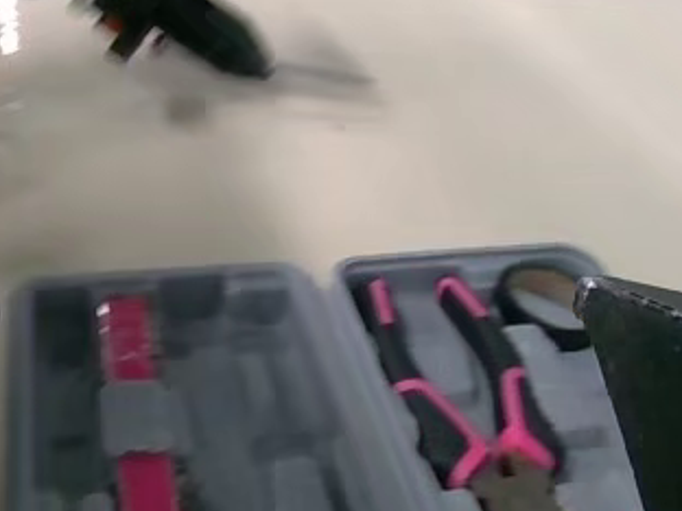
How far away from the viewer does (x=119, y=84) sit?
49.1 cm

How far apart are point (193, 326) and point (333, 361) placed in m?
0.058

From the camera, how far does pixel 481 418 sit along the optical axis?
0.315m

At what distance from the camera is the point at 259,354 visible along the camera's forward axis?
327 mm

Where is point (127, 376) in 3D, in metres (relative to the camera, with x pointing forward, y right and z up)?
(0.286, -0.073, -0.041)

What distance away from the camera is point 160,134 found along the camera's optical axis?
45.5 cm

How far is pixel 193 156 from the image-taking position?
0.446 m

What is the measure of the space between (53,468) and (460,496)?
127 mm

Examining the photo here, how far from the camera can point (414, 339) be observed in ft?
1.110

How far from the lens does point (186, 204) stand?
1.357 ft

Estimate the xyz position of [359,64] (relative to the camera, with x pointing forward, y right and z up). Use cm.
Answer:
(56.2, 1.0, 12.4)

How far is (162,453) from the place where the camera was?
264 millimetres

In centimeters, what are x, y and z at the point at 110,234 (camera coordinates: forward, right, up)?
(38.6, -10.7, 1.0)

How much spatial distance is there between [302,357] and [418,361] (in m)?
0.044

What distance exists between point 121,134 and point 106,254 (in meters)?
0.100

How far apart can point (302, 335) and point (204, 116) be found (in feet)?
0.656

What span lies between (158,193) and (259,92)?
0.122 metres

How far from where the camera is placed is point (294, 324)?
1.070 feet
